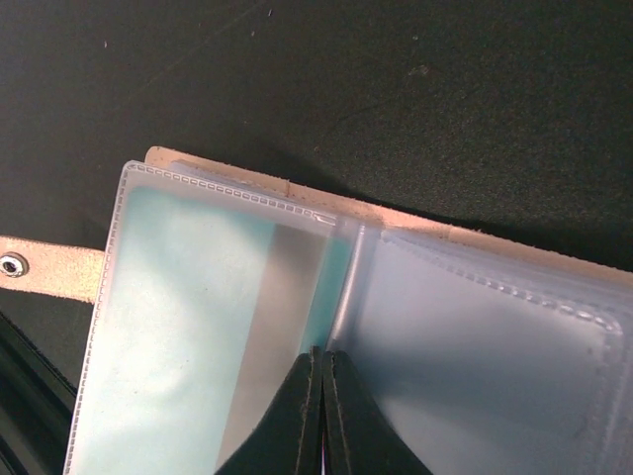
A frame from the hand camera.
Input: Give the 3D distance separating the spot at (426,252) and the spot at (513,261).
A: 36mm B: 18mm
Output: B
Input: How much farther than the spot at (513,261) is the spot at (30,418) from the camera?
A: 101mm B: 194mm C: 374mm D: 719mm
Output: A
Input: Could you estimate how far the spot at (250,56) is from the camera?
A: 118mm B: 249mm
Output: A
